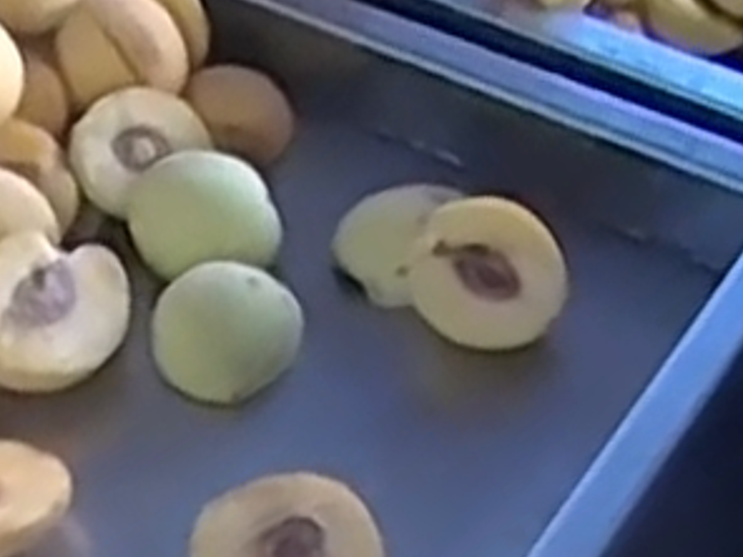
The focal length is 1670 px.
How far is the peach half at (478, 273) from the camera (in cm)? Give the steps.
Edges: (407, 275), (568, 276)
Physical span ≈ 6.6 cm
Apparent span = √((568 − 407)² + (276 − 275)²) = 161 px
Depth = focal length × physical span / apparent span = 1670 × 6.6 / 161 = 68.5 cm
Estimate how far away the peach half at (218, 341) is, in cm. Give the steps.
Edges: (150, 333), (303, 333)
Physical span ≈ 6.2 cm
Apparent span = 303 − 150 = 153 px
Depth = focal length × physical span / apparent span = 1670 × 6.2 / 153 = 67.7 cm
